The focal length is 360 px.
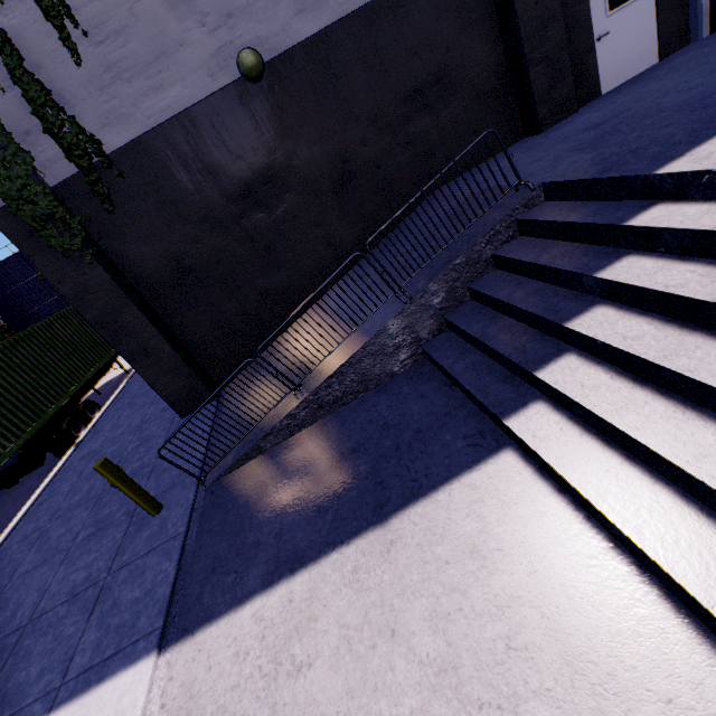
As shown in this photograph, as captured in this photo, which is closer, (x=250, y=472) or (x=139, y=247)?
(x=250, y=472)

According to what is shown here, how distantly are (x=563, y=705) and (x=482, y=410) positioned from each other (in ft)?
8.14

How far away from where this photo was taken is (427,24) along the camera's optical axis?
270 inches

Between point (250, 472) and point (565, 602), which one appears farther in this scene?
point (250, 472)

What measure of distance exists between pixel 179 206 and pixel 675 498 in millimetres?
8315

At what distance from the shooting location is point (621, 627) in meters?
2.20

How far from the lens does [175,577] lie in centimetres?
429

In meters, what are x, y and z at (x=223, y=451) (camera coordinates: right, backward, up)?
(-2.12, -5.64, -1.47)

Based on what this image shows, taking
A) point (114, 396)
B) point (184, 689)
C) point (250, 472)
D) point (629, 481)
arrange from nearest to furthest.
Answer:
point (629, 481) < point (184, 689) < point (250, 472) < point (114, 396)

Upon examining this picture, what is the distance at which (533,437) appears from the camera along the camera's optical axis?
328cm

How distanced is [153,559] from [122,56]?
7.98 metres

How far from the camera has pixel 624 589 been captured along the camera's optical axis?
234 cm

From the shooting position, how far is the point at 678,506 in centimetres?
235

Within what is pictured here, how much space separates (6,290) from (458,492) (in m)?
61.7

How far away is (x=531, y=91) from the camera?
7.30m

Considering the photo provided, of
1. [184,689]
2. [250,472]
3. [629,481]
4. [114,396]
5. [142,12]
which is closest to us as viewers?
[629,481]

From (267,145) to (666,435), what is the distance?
761 centimetres

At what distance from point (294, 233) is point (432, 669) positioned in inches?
292

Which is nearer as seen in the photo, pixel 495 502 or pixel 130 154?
pixel 495 502

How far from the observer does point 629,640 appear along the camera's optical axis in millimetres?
2141

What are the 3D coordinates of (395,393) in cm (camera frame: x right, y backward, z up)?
(55, -525, -52)

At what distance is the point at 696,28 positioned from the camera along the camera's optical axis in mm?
7633

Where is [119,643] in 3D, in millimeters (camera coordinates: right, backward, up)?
(-2588, -3879, -3097)
